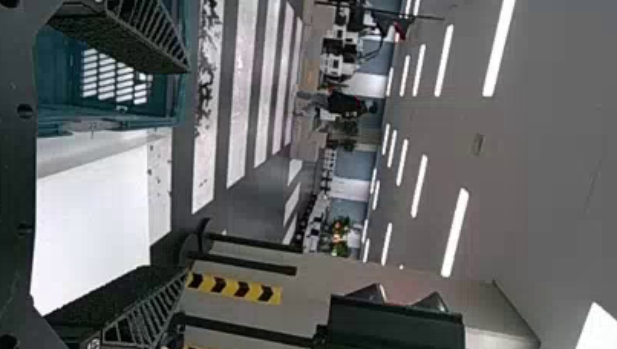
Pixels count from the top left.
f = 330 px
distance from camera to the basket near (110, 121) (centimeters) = 34.1
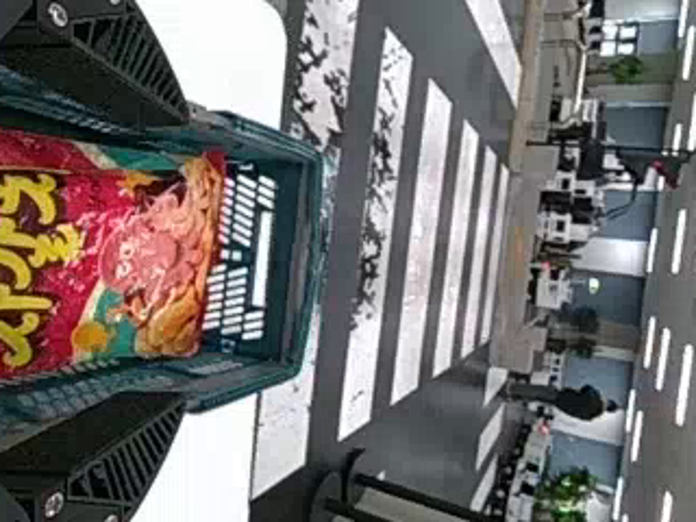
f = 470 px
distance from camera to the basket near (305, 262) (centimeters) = 41.6
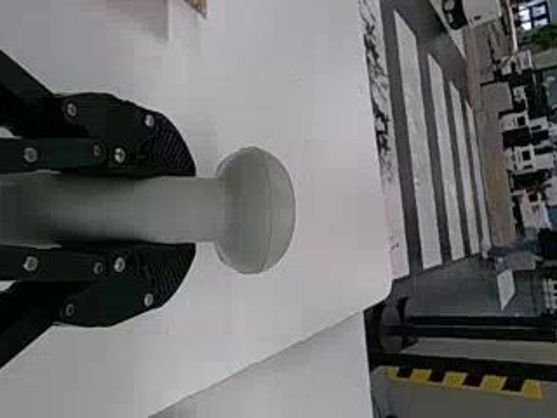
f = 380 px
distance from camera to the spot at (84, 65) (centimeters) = 24.6
